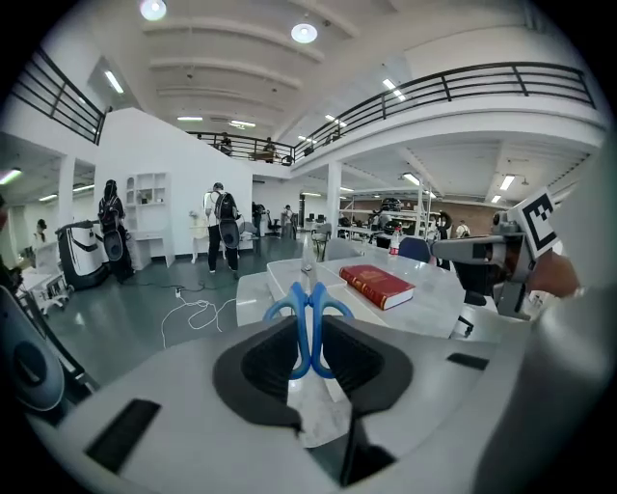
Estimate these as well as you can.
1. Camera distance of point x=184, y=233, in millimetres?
2580 millimetres
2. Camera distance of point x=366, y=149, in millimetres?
2420 millimetres
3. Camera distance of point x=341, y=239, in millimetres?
1414 millimetres
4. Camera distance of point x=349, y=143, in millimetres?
2690 millimetres
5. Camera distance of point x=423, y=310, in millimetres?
400 millimetres
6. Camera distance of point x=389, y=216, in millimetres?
2639 millimetres
